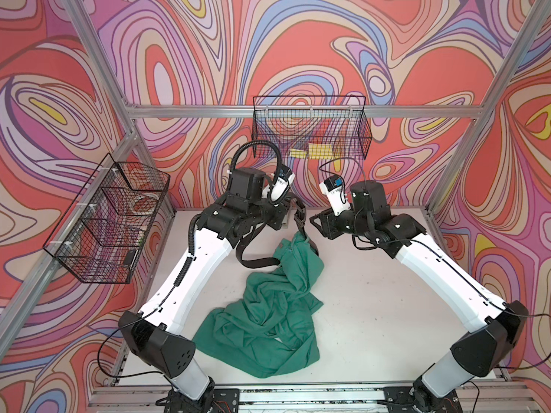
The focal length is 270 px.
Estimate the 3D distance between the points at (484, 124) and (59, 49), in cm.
126.8
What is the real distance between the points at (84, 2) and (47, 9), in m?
0.11
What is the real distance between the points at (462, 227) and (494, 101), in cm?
44.3
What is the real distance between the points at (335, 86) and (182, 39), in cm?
47.6
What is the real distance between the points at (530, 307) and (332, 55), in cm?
91.8
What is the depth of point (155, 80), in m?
0.85
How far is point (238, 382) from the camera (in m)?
0.80
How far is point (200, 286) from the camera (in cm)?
47.5
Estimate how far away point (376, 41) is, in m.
0.79
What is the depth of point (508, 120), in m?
0.83
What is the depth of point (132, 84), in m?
0.85
